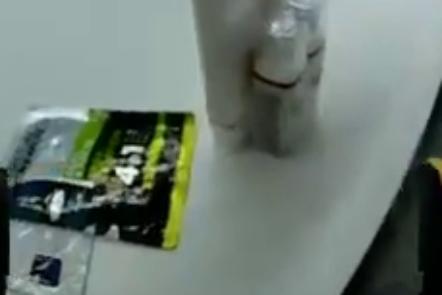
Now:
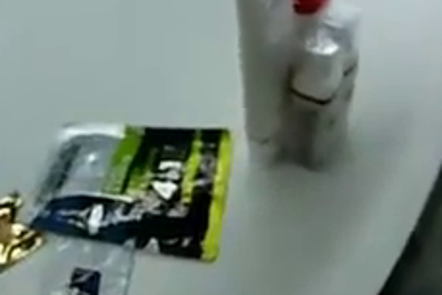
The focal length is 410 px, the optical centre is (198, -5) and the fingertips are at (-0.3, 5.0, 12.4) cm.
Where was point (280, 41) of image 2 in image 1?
[240, 22]
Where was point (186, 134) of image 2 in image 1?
[150, 117]
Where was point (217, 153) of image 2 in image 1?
[180, 137]
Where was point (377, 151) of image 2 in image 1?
[347, 136]
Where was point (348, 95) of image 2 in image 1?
[316, 78]
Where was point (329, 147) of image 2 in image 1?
[295, 133]
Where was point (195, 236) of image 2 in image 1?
[157, 223]
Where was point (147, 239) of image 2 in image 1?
[107, 225]
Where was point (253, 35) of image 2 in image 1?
[211, 16]
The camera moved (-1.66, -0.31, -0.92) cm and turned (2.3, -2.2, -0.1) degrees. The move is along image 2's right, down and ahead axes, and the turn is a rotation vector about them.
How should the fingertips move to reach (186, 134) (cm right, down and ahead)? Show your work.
In image 1: (150, 117)
Lens distortion: small
With the camera's turn undone = (150, 117) rotated by (-2.3, 2.2, 0.1) degrees = (165, 135)
Parallax in x = 165 - 186 = -21 px
Pixels from centre = 165 - 198 = -33 px
Depth = (focal length × move right - pixels from centre × move ahead) / parallax = (410 × (-1.66) - (-33) × (-0.92)) / (-21) = (-680.6 - 30.36) / (-21) = -710.96 / (-21) = 33.9 cm
Right of the camera ≈ -1.1 cm
Down from the camera ≈ 11.9 cm
Offset = (right, down, depth) - fingertips = (-1.1, 11.9, 33.9) - (-0.3, 5.0, 12.4) = (-0.8, 6.9, 21.5) cm
Between the fingers? no
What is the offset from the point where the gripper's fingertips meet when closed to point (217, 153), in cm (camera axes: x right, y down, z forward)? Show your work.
In image 1: (180, 137)
Lens distortion: small
With the camera's turn undone = (180, 137) rotated by (-2.3, 2.2, 0.1) degrees = (195, 156)
Parallax in x = 195 - 217 = -22 px
Pixels from centre = 195 - 198 = -3 px
Depth = (focal length × move right - pixels from centre × move ahead) / parallax = (410 × (-1.66) - (-3) × (-0.92)) / (-22) = (-680.6 - 2.76) / (-22) = -683.36 / (-22) = 31.1 cm
Right of the camera ≈ 1.5 cm
Down from the camera ≈ 12.6 cm
Offset = (right, down, depth) - fingertips = (1.5, 12.6, 31.1) - (-0.3, 5.0, 12.4) = (1.8, 7.6, 18.7) cm
Between the fingers? no
